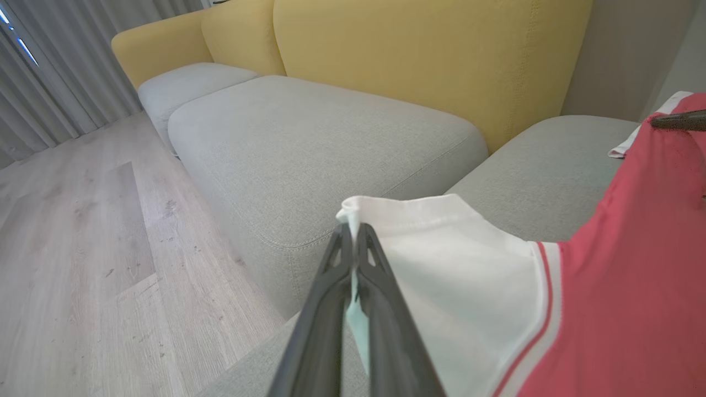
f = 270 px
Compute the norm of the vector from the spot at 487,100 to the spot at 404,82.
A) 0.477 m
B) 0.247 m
B
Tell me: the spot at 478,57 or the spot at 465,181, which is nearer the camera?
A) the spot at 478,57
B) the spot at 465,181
B
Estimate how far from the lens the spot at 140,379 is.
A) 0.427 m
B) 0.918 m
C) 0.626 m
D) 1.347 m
C
